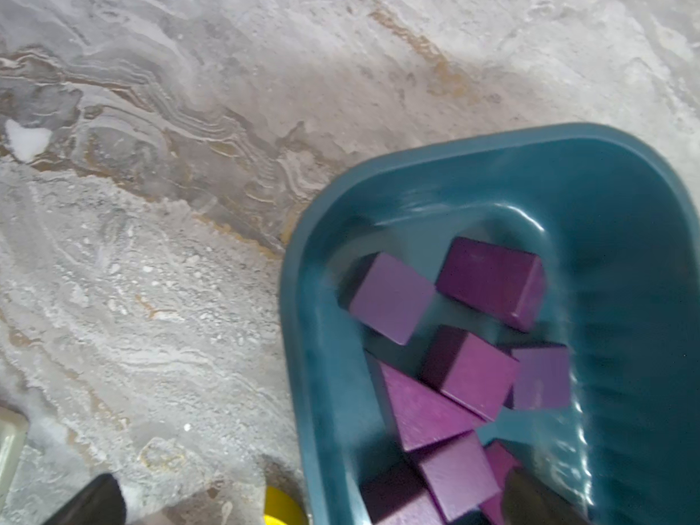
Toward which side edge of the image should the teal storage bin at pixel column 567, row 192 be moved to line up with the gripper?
Left.
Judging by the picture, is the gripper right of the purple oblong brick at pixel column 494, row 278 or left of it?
Left.
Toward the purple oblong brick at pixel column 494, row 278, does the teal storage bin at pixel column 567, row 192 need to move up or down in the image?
Down.
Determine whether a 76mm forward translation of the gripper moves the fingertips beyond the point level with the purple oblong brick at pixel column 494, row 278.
No.
